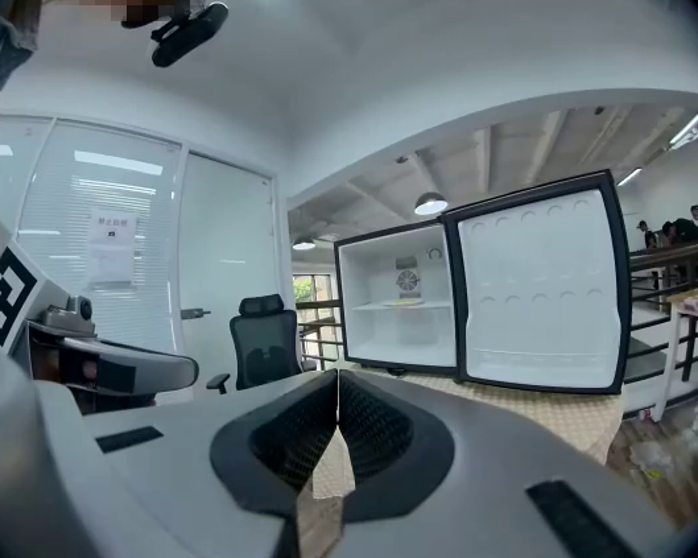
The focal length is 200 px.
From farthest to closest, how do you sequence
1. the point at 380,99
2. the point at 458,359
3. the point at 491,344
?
1. the point at 380,99
2. the point at 458,359
3. the point at 491,344

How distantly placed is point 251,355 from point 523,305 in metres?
1.527

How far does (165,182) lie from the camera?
105.3 cm

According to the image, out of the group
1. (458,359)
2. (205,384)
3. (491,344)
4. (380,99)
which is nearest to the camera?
(491,344)

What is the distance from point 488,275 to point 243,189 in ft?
6.560

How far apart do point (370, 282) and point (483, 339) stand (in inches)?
21.00

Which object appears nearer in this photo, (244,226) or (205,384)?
(205,384)

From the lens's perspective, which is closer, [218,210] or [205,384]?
[205,384]

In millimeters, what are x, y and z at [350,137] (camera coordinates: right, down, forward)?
(23, -1320, 1633)

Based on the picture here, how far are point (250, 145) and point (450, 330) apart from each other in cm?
232.1

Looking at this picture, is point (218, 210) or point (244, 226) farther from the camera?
point (244, 226)

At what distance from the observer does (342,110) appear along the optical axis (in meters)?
1.673

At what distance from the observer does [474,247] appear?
0.441 metres

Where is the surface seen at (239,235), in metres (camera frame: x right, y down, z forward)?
(-0.967, -0.385, 1.601)

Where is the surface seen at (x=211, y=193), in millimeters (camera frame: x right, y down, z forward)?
(-1150, -723, 1390)

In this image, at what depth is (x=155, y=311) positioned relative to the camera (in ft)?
3.180

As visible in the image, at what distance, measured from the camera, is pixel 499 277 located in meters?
0.403

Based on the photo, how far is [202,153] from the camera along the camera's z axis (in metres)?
1.276

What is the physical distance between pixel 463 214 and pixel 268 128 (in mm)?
2464

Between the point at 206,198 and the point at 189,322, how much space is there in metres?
0.997

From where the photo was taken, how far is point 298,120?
2.049 metres

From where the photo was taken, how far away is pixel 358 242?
691 millimetres

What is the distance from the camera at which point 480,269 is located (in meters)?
0.433
